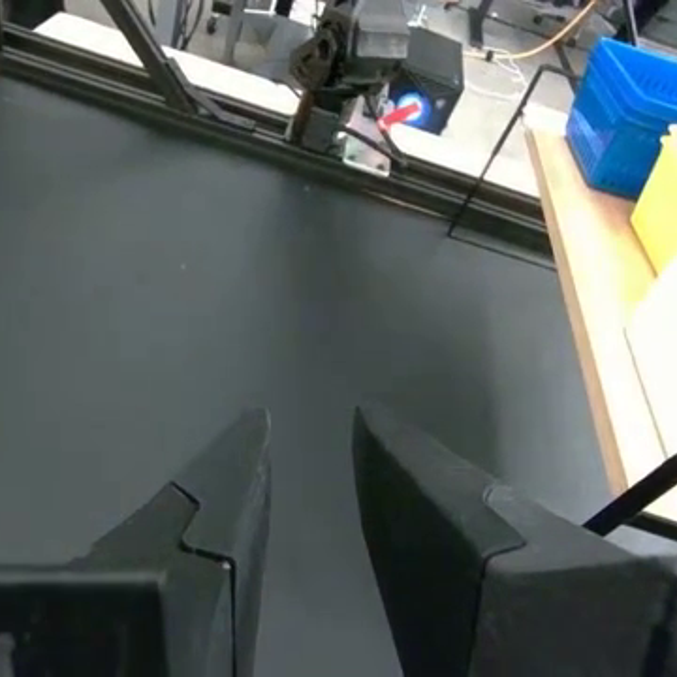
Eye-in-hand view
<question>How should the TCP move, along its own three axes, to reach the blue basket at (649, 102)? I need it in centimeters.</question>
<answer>23.4 to the right, then 6.0 up, then 32.2 forward</answer>
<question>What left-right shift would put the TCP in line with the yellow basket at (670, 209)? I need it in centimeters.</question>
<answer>22.8 to the right</answer>
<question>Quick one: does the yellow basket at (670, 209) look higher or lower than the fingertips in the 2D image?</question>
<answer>higher</answer>
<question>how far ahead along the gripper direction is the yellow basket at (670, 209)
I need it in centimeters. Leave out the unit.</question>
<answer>26.8</answer>
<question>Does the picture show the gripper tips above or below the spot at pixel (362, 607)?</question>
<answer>above</answer>
